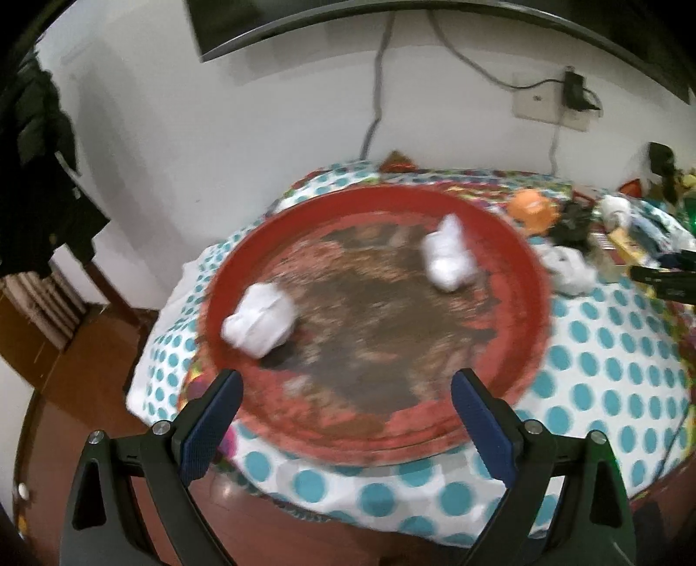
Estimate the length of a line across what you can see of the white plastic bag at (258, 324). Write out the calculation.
True span ≈ 5.9 cm
Opposite edges: (241, 350), (283, 291)
Span in pixels = √((283 - 241)² + (350 - 291)²) = 72 px
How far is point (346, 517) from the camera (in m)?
0.130
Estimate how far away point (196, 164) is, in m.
0.518
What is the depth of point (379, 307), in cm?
24.3
